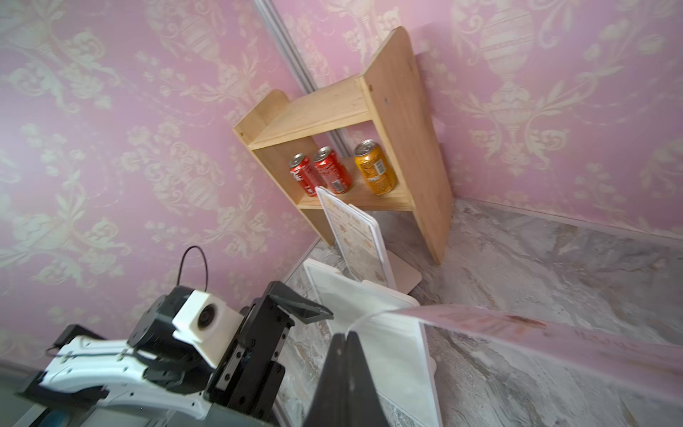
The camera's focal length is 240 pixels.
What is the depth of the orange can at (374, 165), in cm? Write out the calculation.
Actual span ≈ 12.1 cm
Edges: (361, 142), (388, 191)
Apparent span = √((388 - 361)² + (191 - 142)²) = 56 px
Distance = focal length × actual span / apparent span = 240 × 12.1 / 56 = 51.9 cm
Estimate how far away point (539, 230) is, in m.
0.57
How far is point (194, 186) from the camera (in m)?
0.70
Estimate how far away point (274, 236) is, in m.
0.90
